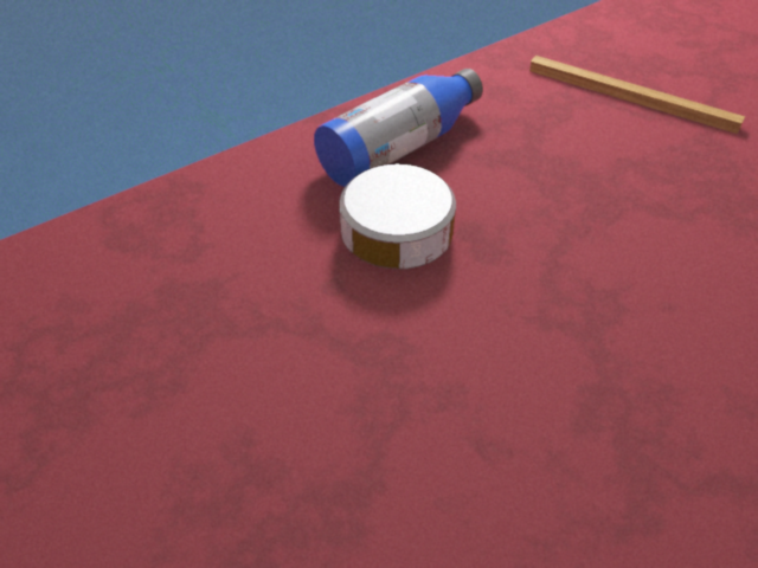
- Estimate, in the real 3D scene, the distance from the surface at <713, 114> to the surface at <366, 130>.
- 318 mm
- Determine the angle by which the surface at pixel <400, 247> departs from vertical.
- 1°
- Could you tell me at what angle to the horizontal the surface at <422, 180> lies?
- 0°
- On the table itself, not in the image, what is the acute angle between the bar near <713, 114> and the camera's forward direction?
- 57°
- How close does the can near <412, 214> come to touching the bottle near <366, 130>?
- 10 mm
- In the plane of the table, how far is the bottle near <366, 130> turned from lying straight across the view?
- 42°
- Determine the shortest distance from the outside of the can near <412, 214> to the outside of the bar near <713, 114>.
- 227 mm
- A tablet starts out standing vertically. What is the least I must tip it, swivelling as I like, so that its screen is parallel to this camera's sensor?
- 47°
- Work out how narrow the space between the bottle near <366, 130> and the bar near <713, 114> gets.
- 95 mm
